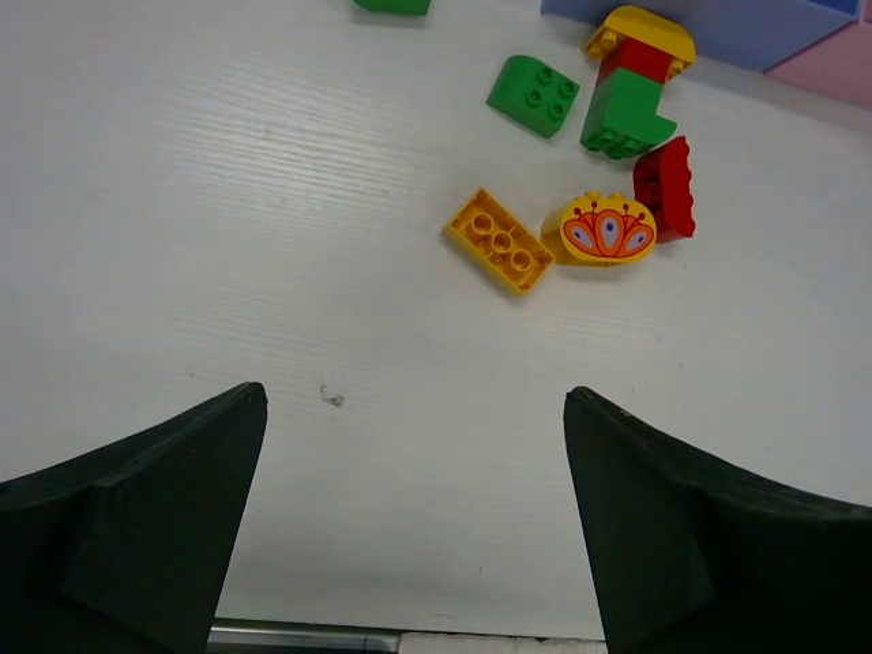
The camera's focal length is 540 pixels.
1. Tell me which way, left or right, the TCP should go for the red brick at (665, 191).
right
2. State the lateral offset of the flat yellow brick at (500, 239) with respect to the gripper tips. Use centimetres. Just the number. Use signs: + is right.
4.7
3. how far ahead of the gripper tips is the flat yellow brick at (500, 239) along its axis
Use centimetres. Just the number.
16.8
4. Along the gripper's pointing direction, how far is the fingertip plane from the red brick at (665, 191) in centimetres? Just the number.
19.2
